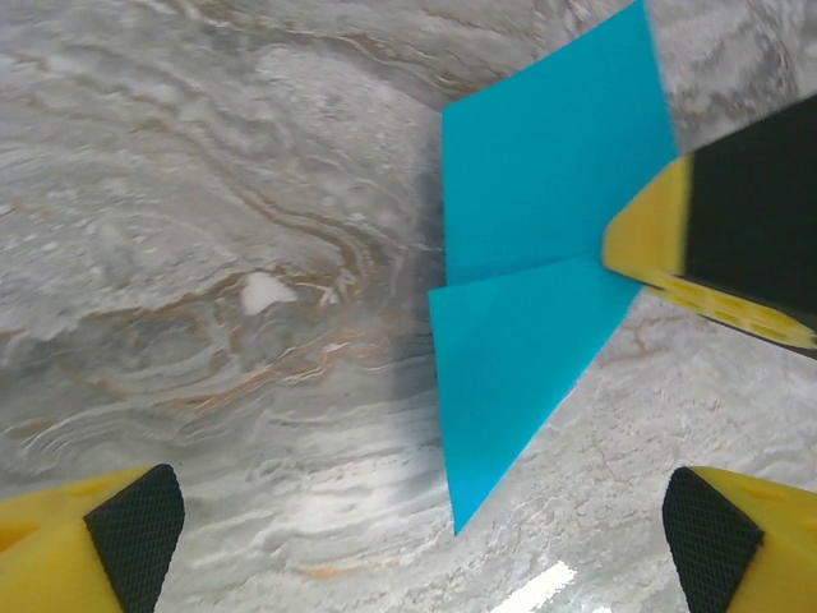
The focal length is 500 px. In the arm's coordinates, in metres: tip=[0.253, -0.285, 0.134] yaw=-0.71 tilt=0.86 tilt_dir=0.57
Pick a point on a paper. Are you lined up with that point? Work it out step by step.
Paper: at (535, 230)
Where the gripper would land, going straight down: (327, 495)
Gap right in the image: about 0.065 m
Gap up in the image: about 0.097 m
Image right, in the arm's axes = (cos(yaw), sin(yaw)) = (cos(-0.71), sin(-0.71)) = (0.758, -0.652)
Image up, in the arm's axes = (-sin(yaw), cos(yaw)) = (0.652, 0.758)
Move = gap right * image right + gap up * image up = 0.065 * (0.758, -0.652) + 0.097 * (0.652, 0.758) = (0.113, 0.031) m
Goal = tip + move = (0.253, -0.285) + (0.113, 0.031) = (0.366, -0.254) m
Distance to move = sqrt(0.113^2 + 0.031^2) = 0.117 m
Lined up (within 0.02 m)? 0.117 >= 0.02, so no
